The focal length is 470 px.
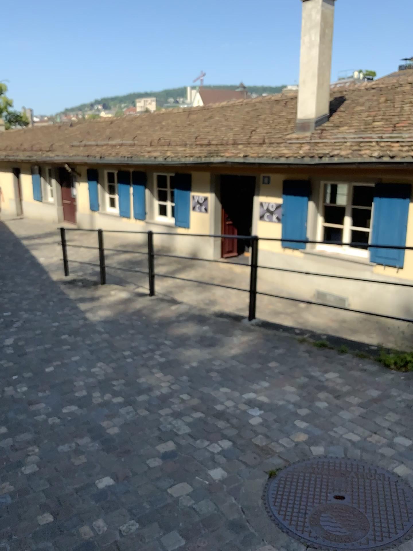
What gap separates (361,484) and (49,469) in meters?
1.70

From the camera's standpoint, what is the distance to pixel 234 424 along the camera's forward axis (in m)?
3.04

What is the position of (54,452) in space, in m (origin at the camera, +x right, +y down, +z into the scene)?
(-0.93, 1.08, 2.82)

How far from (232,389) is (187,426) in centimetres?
64

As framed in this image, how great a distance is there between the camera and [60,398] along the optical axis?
3.58 m

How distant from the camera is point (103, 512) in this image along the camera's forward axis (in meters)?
2.25

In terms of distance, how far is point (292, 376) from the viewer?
148 inches

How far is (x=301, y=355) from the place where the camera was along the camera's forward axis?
4.23 metres

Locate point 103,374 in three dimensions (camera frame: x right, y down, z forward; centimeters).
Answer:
(-90, 87, 402)

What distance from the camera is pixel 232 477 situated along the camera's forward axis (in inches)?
96.7

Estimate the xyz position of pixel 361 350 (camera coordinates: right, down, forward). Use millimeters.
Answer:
(1381, 690, 4172)

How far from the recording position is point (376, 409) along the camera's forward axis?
10.2 feet

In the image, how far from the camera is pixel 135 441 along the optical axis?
9.49ft

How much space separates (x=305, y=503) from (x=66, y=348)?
3191 millimetres

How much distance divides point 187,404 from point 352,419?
45.1 inches

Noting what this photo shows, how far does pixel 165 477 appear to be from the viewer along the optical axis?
2488mm
